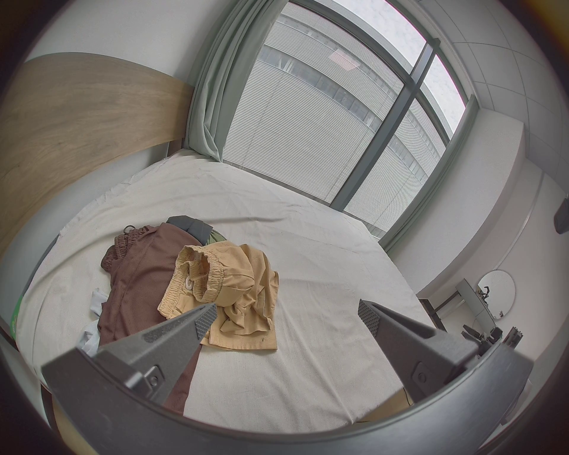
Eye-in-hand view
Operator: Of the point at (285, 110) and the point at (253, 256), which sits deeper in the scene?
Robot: the point at (285, 110)
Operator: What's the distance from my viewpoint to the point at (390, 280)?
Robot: ~87.1 cm
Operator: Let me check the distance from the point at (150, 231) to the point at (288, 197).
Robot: ~97.3 cm
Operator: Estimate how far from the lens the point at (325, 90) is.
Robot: ~97.3 cm
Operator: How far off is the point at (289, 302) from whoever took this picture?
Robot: ~45.1 cm
